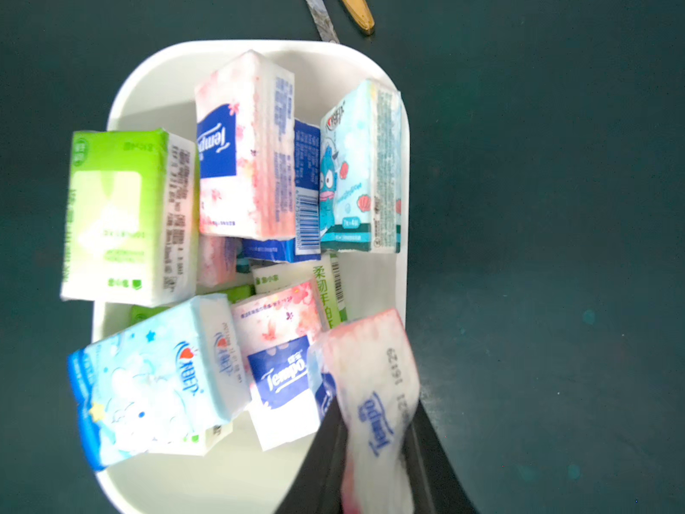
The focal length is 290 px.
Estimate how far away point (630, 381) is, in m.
0.213
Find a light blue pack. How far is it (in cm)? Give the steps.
Pixel: (159, 381)
Edge pixels: (78, 411), (238, 349)
Span in pixels = √((238 − 78)² + (411 − 349)²) = 172 px
Physical span ≈ 8.1 cm
Depth = focal length × physical span ÷ span in pixels = 290 × 8.1 ÷ 172 = 13.7 cm
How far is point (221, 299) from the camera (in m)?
0.148
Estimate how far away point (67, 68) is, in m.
0.232
